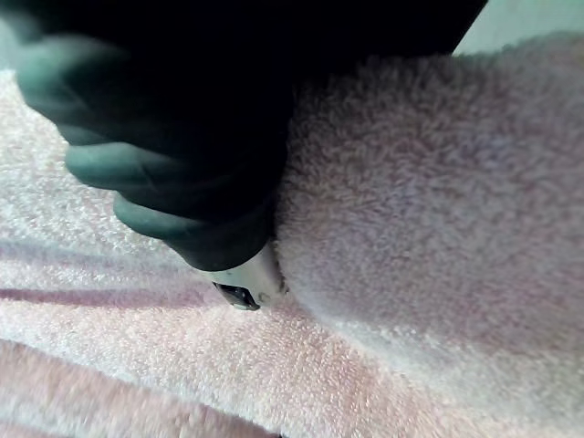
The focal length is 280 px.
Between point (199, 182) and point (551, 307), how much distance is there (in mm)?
109

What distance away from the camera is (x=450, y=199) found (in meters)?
0.080

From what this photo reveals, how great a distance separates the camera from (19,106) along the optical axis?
0.087 m

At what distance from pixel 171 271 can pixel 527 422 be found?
15.0cm

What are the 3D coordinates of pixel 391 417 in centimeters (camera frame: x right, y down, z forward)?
(4.3, 7.6, 11.0)

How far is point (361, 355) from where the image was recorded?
4.36 inches

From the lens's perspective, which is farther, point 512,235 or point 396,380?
point 396,380

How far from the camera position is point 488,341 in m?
0.096

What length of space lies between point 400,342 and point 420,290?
23 millimetres

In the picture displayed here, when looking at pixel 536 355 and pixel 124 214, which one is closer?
pixel 124 214

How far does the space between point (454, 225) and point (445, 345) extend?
48 mm

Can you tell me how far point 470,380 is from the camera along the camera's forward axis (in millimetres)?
105

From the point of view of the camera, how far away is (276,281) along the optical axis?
93 millimetres

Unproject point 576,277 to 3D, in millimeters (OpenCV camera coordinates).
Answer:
(83, 14, 77)

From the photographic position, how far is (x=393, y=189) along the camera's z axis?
3.21 inches

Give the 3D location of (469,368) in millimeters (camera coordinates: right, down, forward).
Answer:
(69, 52, 103)

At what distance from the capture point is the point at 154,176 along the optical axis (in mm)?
55

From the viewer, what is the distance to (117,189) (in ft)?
0.199

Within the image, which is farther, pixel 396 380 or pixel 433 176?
pixel 396 380

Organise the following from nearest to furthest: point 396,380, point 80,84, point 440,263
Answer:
point 80,84 → point 440,263 → point 396,380

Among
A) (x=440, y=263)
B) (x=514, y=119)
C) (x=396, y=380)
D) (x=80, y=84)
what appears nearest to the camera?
(x=80, y=84)

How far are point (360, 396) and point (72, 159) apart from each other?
124 mm

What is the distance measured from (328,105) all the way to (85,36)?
0.177ft
